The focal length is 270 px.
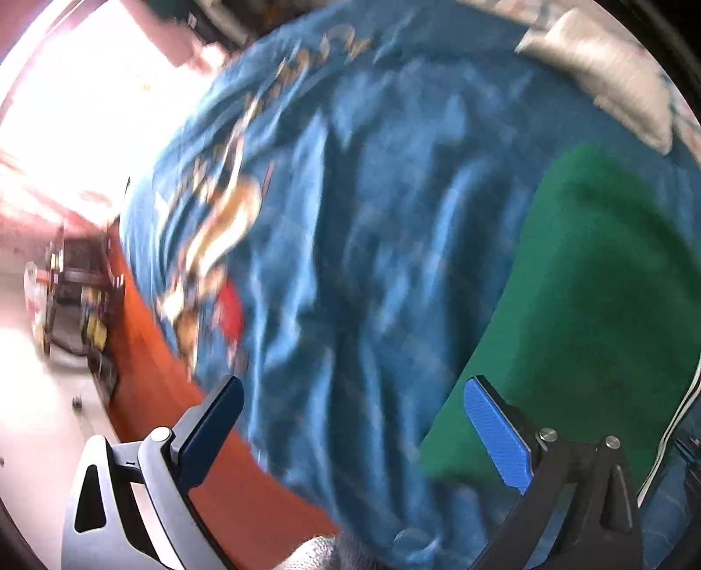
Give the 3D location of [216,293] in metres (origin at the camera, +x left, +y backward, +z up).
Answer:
(0.150, -0.281, 0.004)

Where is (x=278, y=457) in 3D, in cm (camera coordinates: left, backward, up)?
(7.2, -23.7, -16.8)

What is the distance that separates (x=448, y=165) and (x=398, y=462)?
30.3cm

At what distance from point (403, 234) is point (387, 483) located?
0.242m

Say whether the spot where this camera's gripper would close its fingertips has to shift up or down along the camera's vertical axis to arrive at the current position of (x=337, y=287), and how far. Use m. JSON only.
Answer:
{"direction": "up", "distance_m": 0.043}

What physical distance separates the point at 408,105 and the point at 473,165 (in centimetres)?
12.5

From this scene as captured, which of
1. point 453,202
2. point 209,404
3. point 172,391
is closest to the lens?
point 209,404

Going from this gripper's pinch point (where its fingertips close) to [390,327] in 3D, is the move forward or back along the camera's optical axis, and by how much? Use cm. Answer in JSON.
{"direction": "forward", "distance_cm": 10.4}

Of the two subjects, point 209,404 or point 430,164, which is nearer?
point 209,404

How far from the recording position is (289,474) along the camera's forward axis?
0.232 meters

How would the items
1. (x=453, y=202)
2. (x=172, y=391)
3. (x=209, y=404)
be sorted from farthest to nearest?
(x=172, y=391), (x=453, y=202), (x=209, y=404)

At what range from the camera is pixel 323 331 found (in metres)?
0.246

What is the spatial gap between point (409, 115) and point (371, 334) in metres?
0.267

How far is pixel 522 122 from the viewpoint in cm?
23.4

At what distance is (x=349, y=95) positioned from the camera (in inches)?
11.59

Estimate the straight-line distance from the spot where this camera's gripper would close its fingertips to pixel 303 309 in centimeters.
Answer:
13.1

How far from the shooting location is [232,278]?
278mm

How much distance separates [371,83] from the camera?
292mm

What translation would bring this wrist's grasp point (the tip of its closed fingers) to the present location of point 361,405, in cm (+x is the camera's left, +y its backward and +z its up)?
(-1.3, -9.8, -6.4)

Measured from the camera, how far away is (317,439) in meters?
0.231

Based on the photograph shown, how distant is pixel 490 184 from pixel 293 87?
0.325 meters

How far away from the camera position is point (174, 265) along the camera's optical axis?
1.006 feet

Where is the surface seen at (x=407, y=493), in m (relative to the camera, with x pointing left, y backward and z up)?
(-0.058, -0.204, -0.192)

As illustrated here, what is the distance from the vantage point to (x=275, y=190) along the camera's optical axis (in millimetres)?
287

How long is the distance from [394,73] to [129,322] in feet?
5.445

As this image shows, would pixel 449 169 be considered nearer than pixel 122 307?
Yes

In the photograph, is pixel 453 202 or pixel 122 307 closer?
pixel 453 202
